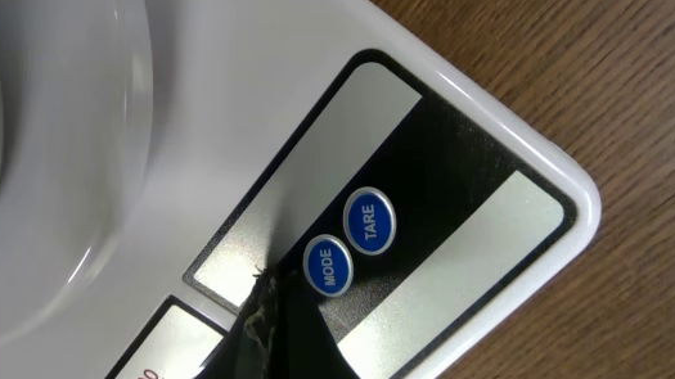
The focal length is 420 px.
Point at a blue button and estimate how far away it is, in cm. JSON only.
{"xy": [370, 224], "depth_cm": 8.8}
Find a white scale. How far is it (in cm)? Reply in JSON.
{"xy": [287, 109], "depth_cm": 8.5}
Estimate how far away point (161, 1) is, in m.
0.085
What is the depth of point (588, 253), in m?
0.097
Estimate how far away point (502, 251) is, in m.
0.086
